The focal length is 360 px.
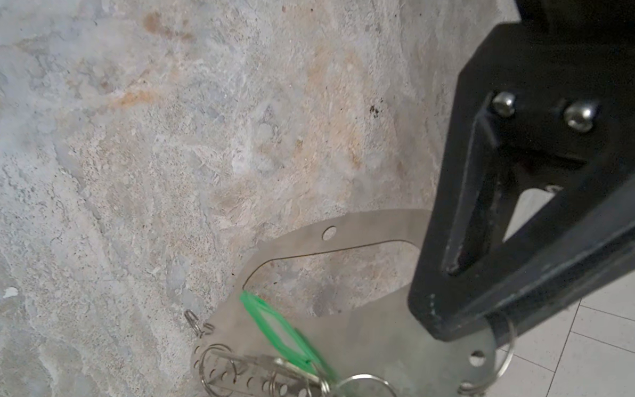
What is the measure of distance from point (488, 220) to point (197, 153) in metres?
0.192

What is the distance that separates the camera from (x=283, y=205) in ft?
0.966

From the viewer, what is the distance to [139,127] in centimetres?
22.7

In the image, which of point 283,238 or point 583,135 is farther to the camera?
point 283,238

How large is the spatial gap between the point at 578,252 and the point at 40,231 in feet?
0.814

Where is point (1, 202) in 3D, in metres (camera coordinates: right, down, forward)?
(-0.173, 0.002, 0.187)

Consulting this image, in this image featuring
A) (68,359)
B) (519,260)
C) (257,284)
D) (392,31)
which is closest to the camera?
(519,260)

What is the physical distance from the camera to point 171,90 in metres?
0.238

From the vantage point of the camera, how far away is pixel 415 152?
1.261 ft

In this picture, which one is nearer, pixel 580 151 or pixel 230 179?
pixel 580 151

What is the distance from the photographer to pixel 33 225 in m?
0.195

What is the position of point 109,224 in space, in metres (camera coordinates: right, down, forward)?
(-0.132, 0.016, 0.219)

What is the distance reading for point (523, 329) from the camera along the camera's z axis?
3.90 inches

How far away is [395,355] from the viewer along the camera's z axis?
10.8 centimetres

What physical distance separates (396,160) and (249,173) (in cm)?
16.1

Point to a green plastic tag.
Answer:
(281, 332)

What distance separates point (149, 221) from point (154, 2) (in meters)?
0.123

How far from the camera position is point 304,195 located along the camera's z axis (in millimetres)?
306
